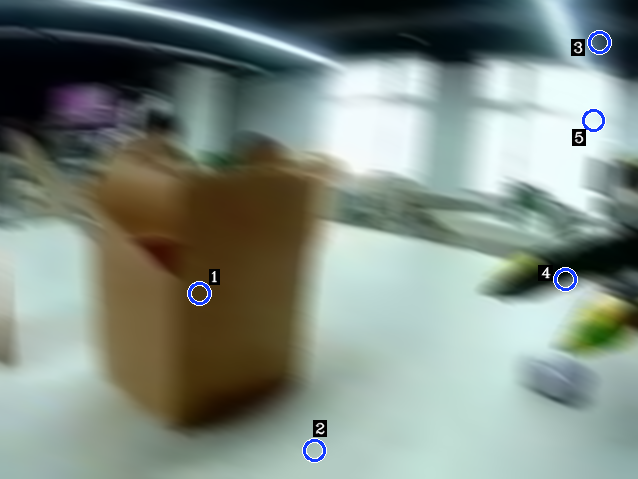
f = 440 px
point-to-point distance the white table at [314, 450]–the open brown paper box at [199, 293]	9.5 cm
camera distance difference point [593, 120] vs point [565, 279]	348.9 cm
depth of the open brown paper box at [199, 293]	19.5 cm
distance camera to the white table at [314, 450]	19.9 cm
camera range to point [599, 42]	331.0 cm
